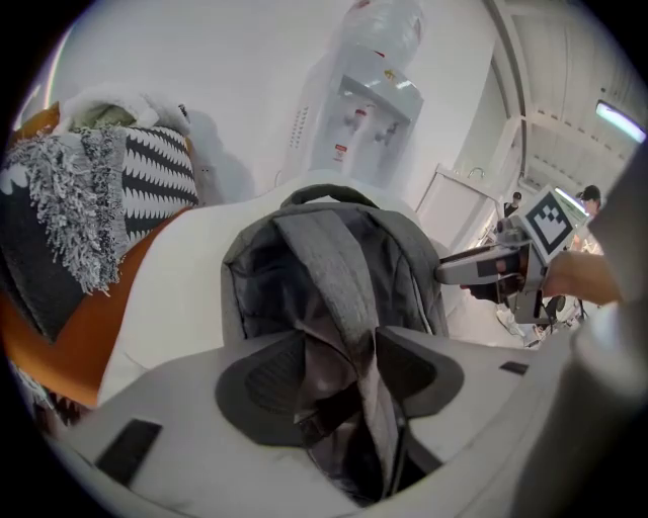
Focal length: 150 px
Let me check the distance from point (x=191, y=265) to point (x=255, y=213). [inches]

It's about 4.4 in.

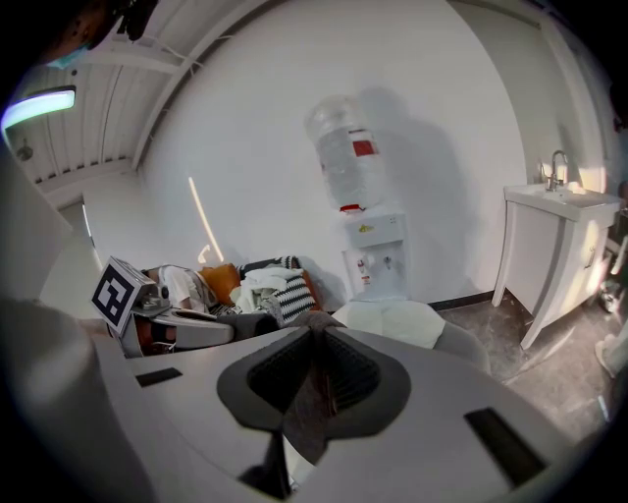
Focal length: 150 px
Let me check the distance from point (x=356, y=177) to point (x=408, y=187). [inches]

It's about 14.3 in.

